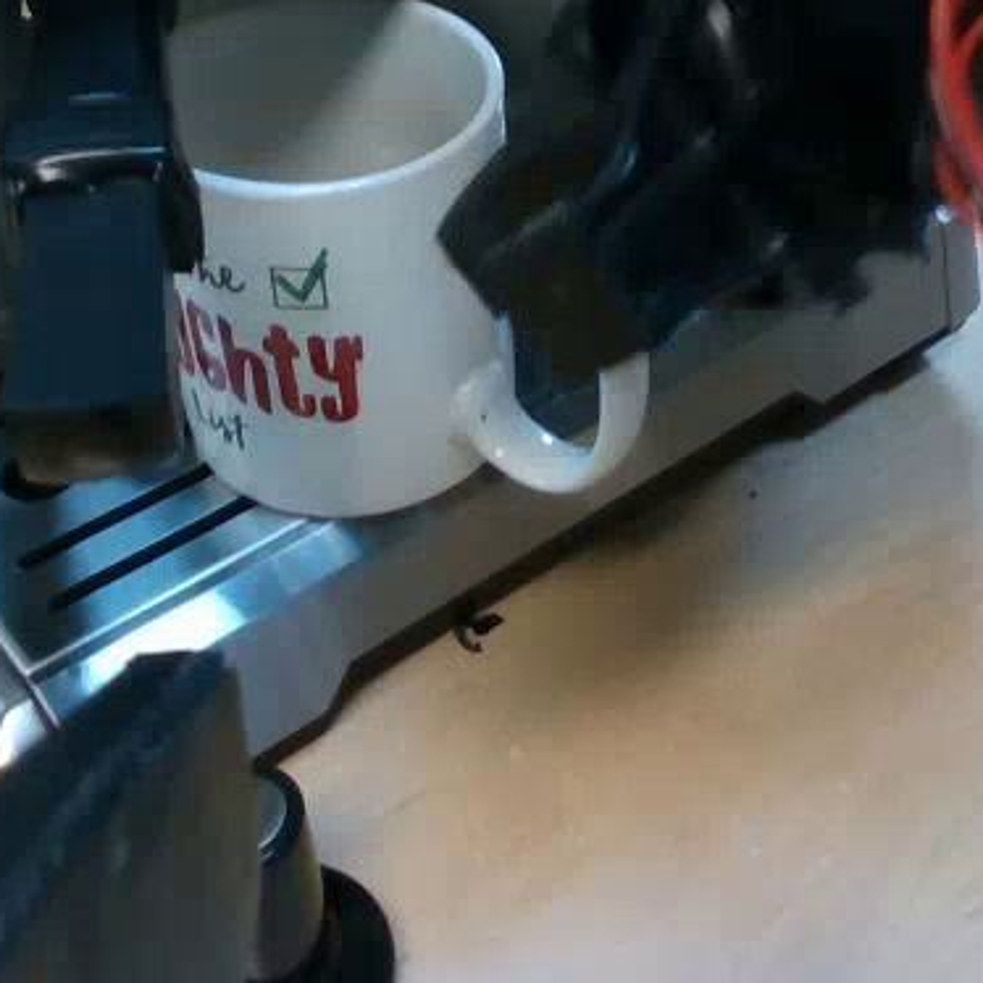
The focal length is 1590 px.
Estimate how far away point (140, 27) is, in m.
0.260
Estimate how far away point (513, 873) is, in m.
0.367
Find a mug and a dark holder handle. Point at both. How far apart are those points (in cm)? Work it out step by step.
Mug: at (337, 222), depth ≈ 31.1 cm
Dark holder handle: at (90, 222), depth ≈ 22.5 cm
Offset in the image plane ≈ 2.2 cm
Depth offset = 31.1 - 22.5 = 8.6 cm
Total distance = sqrt(offset in the image plane^2 + depth offset^2) = sqrt(2.2^2 + 8.6^2) = 8.9 cm
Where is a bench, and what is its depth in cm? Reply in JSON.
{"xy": [858, 590], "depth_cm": 43.2}
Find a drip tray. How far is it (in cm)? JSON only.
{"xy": [148, 563], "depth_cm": 36.0}
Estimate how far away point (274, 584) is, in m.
0.360
